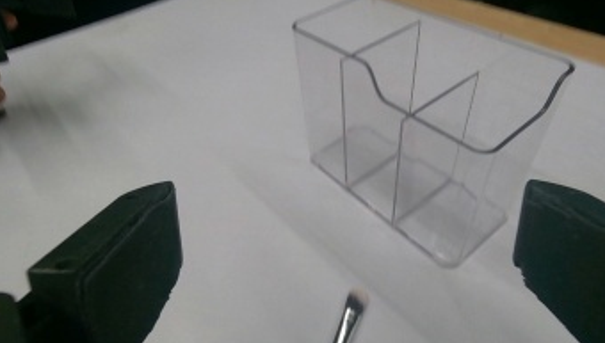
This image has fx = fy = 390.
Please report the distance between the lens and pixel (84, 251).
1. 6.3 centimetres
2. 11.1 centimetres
1. 6.3 centimetres
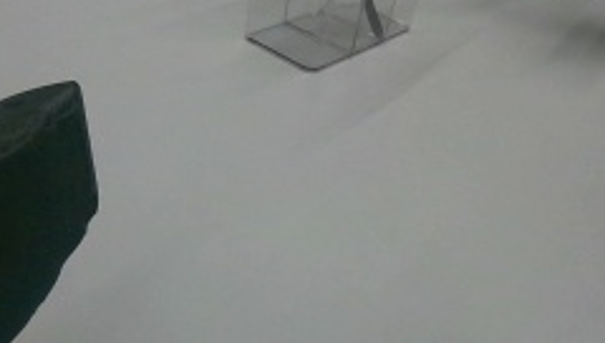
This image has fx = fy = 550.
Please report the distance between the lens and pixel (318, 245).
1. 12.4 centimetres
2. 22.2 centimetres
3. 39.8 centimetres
2. 22.2 centimetres
